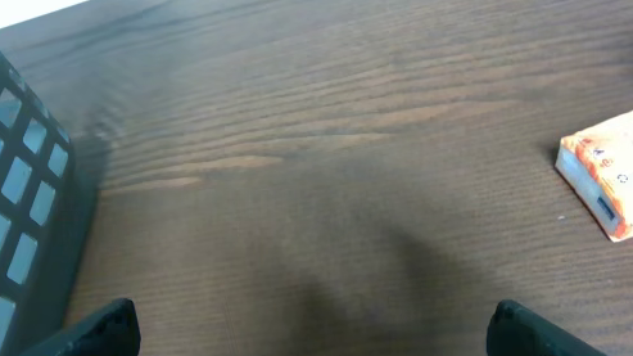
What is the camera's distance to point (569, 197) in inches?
8.82

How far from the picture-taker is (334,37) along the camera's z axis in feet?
1.17

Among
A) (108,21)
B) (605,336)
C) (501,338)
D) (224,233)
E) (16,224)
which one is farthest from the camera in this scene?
(108,21)

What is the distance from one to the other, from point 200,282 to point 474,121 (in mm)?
198

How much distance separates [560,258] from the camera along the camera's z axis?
0.679ft

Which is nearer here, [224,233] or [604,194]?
[604,194]

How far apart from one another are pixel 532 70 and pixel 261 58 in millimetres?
213

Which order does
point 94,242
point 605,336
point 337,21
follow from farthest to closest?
point 337,21, point 94,242, point 605,336

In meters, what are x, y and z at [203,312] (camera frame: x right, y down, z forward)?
(-0.065, 0.077, 0.237)

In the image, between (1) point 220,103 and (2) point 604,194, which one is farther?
(1) point 220,103

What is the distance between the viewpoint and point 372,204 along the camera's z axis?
0.25 m

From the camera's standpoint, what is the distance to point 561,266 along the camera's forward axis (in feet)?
0.67

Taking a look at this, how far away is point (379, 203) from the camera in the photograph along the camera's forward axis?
251 millimetres

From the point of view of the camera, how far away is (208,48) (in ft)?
1.29

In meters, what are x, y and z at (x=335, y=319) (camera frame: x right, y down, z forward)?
(0.010, 0.073, 0.217)

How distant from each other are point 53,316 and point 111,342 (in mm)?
200

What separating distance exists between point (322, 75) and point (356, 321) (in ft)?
0.64

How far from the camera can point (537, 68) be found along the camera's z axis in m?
0.28

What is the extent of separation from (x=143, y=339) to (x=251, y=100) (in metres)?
0.19

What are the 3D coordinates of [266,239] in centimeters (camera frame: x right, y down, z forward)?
(-3.1, 3.8, 25.5)

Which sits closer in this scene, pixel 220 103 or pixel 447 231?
pixel 447 231

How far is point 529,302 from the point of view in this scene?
19.9 centimetres

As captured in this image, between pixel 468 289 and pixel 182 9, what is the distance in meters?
0.41
